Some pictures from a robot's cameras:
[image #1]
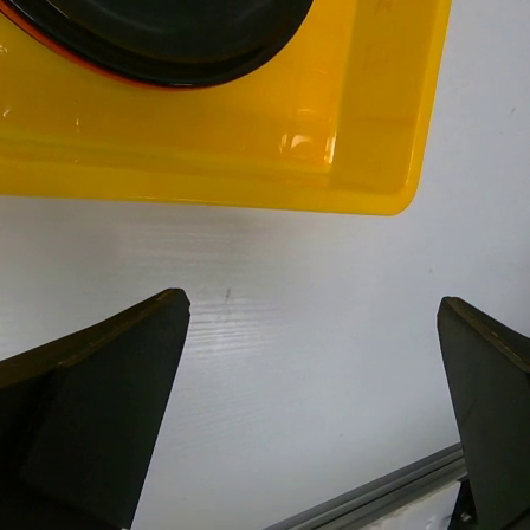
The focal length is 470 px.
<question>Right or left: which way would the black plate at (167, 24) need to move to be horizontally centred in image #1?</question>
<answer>Right.</answer>
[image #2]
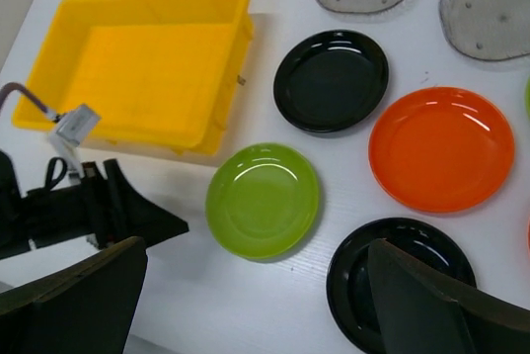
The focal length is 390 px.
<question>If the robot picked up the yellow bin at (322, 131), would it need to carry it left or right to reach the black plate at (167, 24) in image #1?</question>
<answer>Left.</answer>
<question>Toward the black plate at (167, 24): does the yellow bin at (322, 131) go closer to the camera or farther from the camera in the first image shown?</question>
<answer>Closer.</answer>
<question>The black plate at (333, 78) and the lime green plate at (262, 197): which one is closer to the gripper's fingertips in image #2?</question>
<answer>The lime green plate.</answer>
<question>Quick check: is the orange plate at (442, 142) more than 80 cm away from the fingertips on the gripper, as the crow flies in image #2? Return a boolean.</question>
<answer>False</answer>
